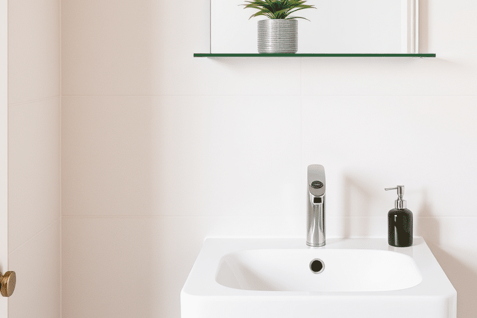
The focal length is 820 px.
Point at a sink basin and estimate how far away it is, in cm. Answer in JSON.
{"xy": [317, 302], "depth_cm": 159.8}
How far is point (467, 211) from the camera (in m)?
1.942
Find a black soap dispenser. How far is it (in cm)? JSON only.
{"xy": [400, 221], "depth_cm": 185.4}
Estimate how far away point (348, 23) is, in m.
1.914
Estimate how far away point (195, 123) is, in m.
1.936
